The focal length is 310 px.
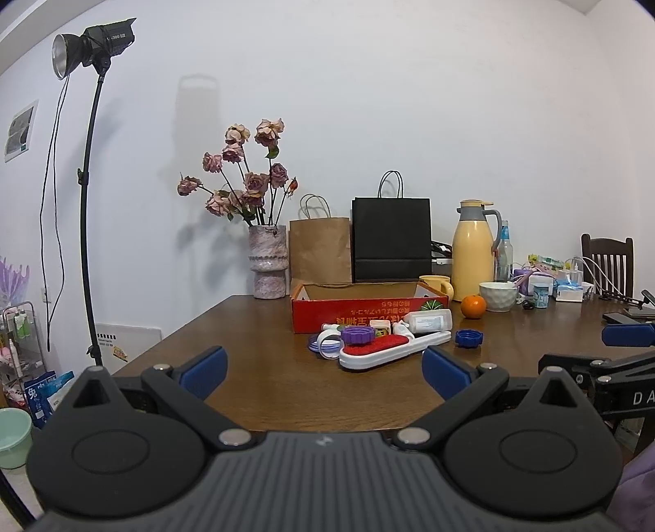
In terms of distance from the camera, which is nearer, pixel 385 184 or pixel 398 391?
pixel 398 391

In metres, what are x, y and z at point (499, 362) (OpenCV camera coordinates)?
(0.281, 0.144, 0.424)

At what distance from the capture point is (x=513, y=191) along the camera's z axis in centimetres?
104.6

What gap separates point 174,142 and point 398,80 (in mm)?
930

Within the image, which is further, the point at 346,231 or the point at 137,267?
the point at 137,267

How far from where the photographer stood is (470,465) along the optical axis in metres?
0.047

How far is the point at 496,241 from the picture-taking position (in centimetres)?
81.4

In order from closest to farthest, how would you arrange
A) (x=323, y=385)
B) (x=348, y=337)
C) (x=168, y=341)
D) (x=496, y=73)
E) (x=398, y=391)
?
(x=398, y=391), (x=323, y=385), (x=348, y=337), (x=168, y=341), (x=496, y=73)

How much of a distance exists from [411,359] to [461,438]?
44.2cm

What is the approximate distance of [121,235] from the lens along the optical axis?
1.089m

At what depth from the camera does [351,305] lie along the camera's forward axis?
24.12 inches

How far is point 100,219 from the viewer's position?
1.081 metres

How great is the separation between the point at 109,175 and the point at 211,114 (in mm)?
548

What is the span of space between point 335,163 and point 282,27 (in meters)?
0.694

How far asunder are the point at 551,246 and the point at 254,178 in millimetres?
1220

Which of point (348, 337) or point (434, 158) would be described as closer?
point (348, 337)

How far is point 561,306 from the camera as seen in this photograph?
728 millimetres

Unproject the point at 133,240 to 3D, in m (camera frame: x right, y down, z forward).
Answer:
(-0.806, -0.140, 1.091)

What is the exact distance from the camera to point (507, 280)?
0.998 meters

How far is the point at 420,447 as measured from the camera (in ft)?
0.187

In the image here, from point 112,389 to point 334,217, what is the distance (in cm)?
98.7

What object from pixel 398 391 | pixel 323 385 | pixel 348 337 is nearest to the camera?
pixel 398 391

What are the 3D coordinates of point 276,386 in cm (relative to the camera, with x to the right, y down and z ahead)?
(-6.9, 15.4, 39.5)
